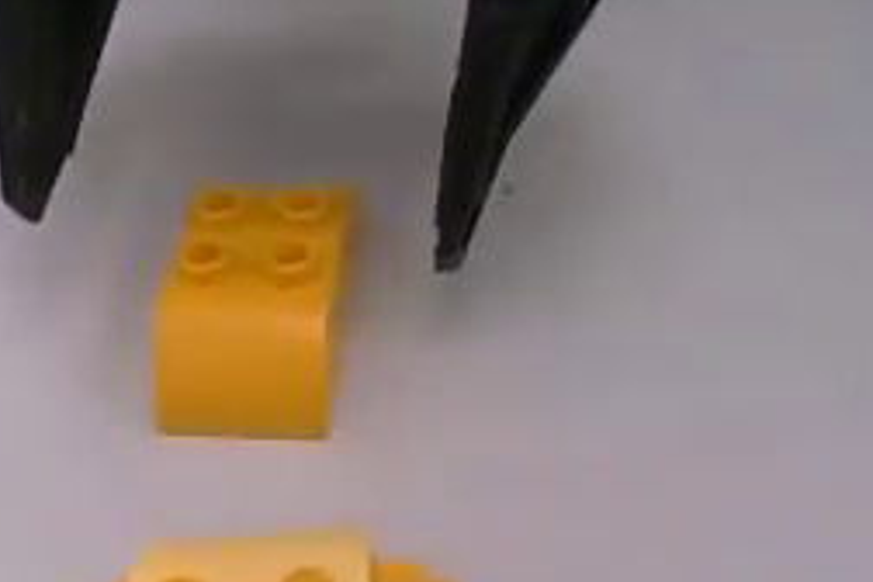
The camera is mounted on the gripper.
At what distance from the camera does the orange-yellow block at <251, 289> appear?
245 millimetres, roughly.

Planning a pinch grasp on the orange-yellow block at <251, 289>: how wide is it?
Close to 32 millimetres.

